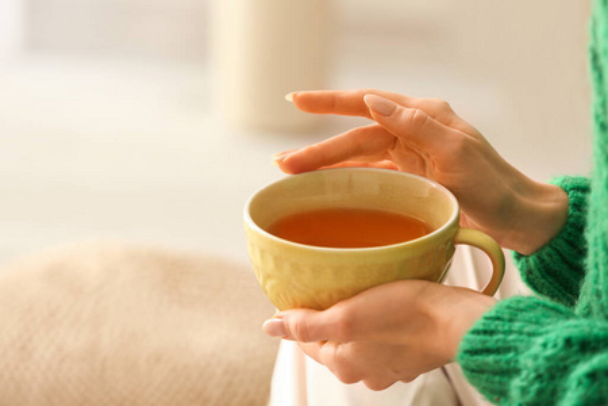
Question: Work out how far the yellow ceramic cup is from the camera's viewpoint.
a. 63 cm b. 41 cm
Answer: a.

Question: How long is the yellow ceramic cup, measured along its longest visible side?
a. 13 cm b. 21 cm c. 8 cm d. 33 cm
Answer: a.

